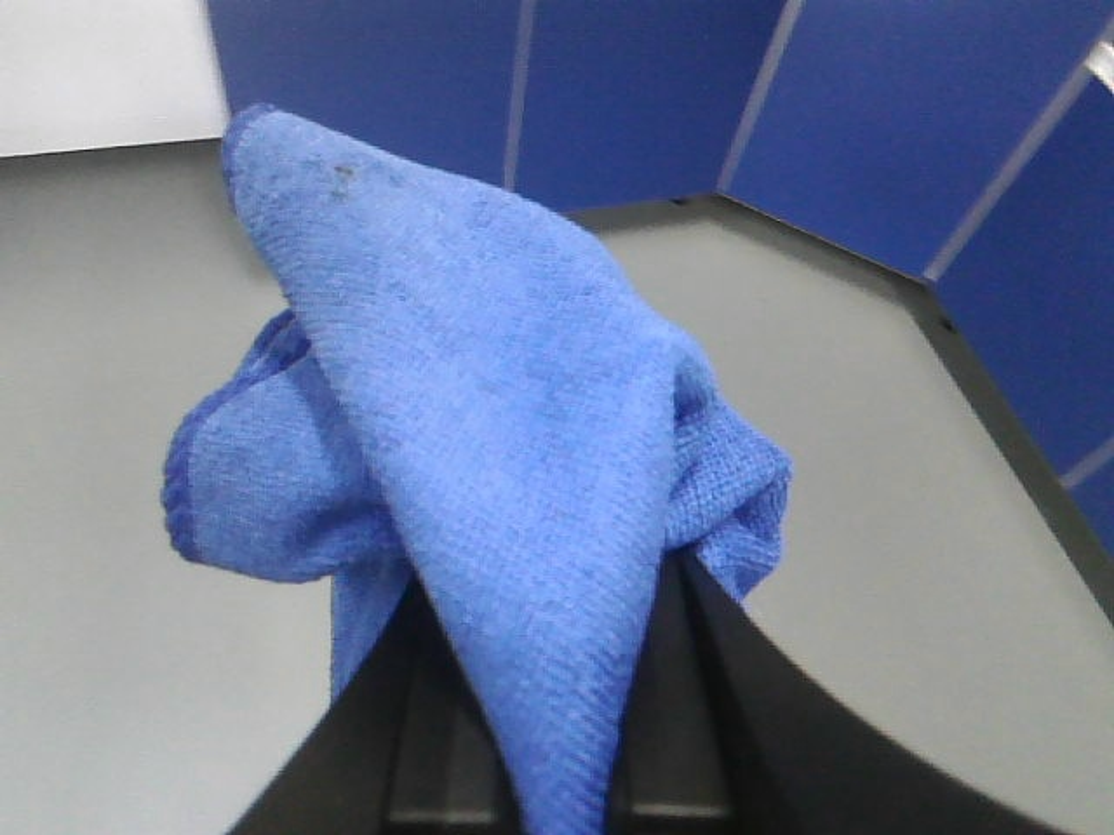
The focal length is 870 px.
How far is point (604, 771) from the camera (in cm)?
8.2
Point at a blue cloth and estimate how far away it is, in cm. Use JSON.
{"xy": [505, 437], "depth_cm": 10.2}
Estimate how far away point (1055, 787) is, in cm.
112.6
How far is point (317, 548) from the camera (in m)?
0.12
